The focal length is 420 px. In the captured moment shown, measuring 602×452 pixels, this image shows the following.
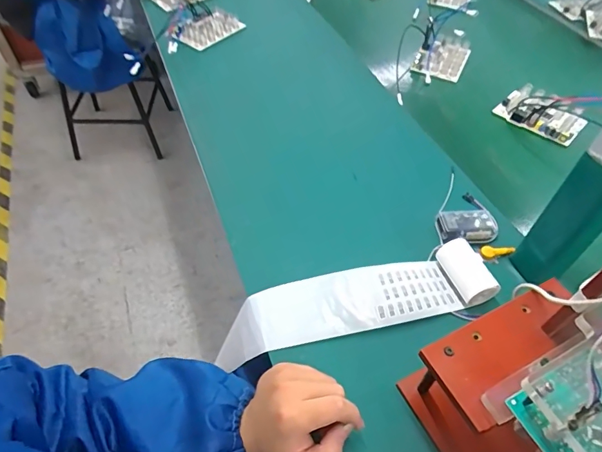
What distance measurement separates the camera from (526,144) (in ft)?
2.294

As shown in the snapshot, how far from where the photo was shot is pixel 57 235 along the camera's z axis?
1451 millimetres

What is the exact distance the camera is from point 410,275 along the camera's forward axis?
47.2cm

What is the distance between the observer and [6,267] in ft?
4.454

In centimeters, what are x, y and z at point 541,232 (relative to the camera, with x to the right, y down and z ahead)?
(25.3, 0.7, 45.0)

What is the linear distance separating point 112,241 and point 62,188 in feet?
1.173

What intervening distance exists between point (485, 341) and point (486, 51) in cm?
68.0

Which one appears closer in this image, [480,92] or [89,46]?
[480,92]

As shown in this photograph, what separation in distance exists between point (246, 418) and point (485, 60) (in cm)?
75.3

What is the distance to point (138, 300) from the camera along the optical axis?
4.306 ft

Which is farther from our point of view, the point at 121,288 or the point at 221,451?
the point at 121,288

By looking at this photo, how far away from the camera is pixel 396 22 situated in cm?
102.2

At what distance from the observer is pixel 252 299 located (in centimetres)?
46.7

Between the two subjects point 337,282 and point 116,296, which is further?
point 116,296

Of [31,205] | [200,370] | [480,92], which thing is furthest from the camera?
[31,205]

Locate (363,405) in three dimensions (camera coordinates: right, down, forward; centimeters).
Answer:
(6.1, 17.7, 41.7)

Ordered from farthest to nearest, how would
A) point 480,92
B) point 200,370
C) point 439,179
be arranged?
point 439,179, point 480,92, point 200,370

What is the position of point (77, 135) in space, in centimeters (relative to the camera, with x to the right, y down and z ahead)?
(-86.0, -34.7, 162.5)

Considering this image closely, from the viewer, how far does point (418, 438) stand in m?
0.397

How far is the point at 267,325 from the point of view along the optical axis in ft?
1.483

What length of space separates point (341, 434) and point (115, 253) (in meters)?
1.221

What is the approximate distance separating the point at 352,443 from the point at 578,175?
1.081 ft

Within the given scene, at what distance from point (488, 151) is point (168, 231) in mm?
1103
